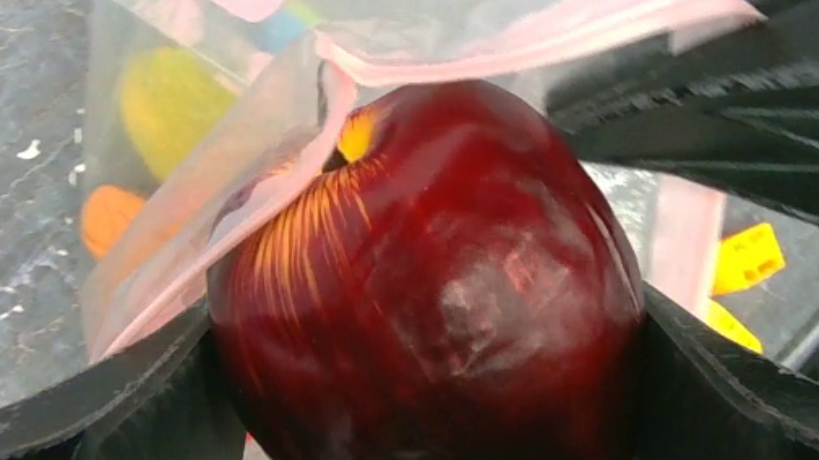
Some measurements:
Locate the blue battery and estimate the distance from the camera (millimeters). not in the image
